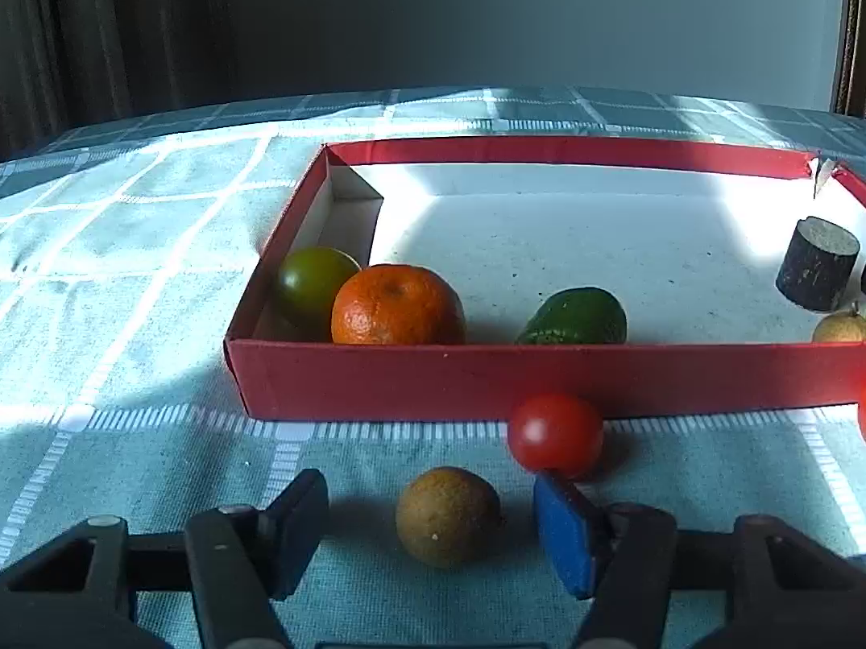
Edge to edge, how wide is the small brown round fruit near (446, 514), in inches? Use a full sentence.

Measured across, the small brown round fruit near (446, 514) comes to 1 inch.

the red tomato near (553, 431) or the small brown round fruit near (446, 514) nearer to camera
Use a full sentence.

Looking at the red tomato near (553, 431) and the small brown round fruit near (446, 514), the camera sits closer to the small brown round fruit.

